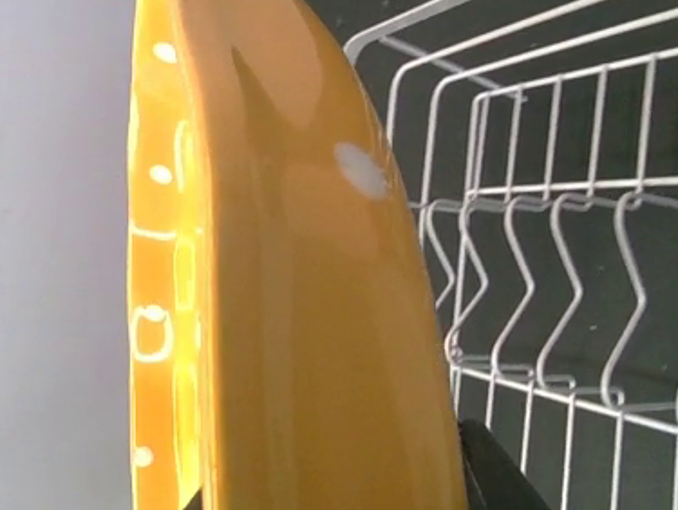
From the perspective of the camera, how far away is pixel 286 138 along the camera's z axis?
0.074 metres

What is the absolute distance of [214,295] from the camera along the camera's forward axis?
0.066 metres

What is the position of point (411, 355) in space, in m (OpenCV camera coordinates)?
(0.007, 0.010, 0.074)

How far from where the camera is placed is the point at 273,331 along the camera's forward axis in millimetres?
67

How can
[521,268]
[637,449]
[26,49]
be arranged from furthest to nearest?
[26,49]
[521,268]
[637,449]

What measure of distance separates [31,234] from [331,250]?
803 millimetres

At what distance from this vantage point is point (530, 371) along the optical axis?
0.417m

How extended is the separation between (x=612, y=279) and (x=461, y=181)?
0.483 feet

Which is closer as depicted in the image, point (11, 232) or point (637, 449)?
point (637, 449)

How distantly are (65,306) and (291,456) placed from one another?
32.14 inches

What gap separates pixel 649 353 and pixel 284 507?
1.074 ft

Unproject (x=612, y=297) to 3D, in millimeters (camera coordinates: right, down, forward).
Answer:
(143, 22, 372)

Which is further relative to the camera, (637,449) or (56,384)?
(56,384)

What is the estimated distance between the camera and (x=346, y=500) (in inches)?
2.62

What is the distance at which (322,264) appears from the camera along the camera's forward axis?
71 mm

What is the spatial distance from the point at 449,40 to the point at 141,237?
366mm

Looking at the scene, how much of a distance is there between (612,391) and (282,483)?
0.338 m

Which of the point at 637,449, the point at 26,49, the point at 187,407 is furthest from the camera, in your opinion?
the point at 26,49

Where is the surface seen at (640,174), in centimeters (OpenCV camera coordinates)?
(15.4, -4.1, 35.8)

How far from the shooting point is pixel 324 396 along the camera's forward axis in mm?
68

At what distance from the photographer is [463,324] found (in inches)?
18.82

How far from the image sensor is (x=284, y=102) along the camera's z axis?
3.05 inches

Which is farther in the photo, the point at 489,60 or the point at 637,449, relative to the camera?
the point at 489,60
